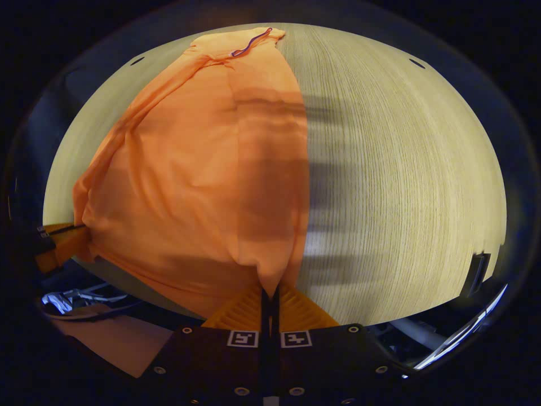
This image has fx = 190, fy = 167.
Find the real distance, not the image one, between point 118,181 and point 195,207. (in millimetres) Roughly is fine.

roughly 119 mm

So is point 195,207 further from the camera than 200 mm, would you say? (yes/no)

no

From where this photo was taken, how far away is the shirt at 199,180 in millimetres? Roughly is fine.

roughly 146 mm

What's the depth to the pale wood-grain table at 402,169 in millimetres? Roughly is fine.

roughly 147 mm

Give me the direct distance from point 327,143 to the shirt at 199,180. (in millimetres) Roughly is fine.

roughly 125 mm

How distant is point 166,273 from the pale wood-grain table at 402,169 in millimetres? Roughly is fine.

roughly 263 mm

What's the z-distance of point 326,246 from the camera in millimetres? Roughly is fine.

roughly 145 mm

